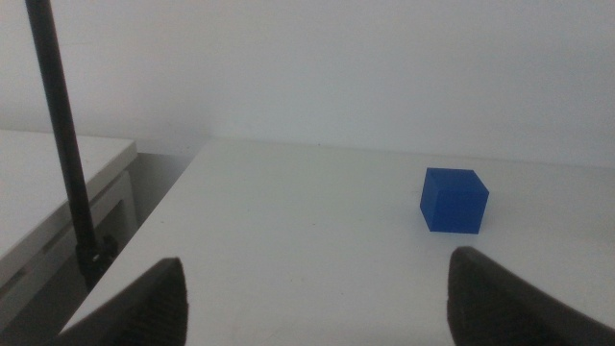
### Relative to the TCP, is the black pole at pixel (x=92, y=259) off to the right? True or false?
False.

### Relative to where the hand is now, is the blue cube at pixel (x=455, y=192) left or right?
Hmm, right.

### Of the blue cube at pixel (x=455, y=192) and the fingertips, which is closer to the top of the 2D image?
The blue cube at pixel (x=455, y=192) is nearer the top of the 2D image than the fingertips.

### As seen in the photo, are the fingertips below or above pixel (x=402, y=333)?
In the photo, the fingertips are above pixel (x=402, y=333).

